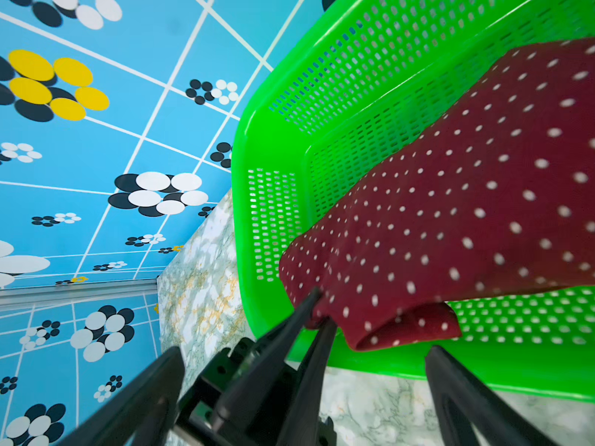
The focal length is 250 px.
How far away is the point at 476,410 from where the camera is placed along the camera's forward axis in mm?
66

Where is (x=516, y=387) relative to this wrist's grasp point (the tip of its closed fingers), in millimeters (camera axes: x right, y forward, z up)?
(105, 25, -25)

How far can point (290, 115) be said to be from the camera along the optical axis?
30.1 cm

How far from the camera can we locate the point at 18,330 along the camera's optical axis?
2.040ft

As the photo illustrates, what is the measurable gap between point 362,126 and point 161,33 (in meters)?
0.248

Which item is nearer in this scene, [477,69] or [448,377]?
[448,377]

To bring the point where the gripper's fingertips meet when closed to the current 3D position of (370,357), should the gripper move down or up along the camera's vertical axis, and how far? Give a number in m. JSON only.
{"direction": "down", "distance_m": 0.036}

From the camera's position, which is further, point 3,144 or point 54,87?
point 3,144

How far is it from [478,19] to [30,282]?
960 mm

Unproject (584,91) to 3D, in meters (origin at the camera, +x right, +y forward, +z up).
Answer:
(0.129, 0.112, 0.055)

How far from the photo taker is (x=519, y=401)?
0.188 metres

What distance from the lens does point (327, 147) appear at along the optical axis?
0.328m

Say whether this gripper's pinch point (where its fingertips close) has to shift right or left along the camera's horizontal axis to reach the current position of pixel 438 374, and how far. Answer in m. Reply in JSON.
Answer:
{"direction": "right", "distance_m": 0.046}

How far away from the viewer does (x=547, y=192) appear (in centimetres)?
10.8

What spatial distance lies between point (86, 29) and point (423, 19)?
332 millimetres

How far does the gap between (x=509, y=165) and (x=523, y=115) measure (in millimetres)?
30

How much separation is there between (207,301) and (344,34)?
0.499m

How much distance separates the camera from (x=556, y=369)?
115 mm

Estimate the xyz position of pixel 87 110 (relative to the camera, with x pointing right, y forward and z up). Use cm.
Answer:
(-27.5, 32.1, 13.7)

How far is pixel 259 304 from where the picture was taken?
253 mm

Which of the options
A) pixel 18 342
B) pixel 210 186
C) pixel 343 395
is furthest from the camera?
pixel 18 342

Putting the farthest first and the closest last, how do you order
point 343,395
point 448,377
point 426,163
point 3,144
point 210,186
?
point 210,186
point 3,144
point 343,395
point 426,163
point 448,377

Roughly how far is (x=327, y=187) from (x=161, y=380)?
0.267 meters

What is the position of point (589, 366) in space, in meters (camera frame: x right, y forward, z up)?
(0.126, 0.109, -0.058)

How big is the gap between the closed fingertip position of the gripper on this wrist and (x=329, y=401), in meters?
0.254

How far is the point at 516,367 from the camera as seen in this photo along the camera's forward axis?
0.411 feet
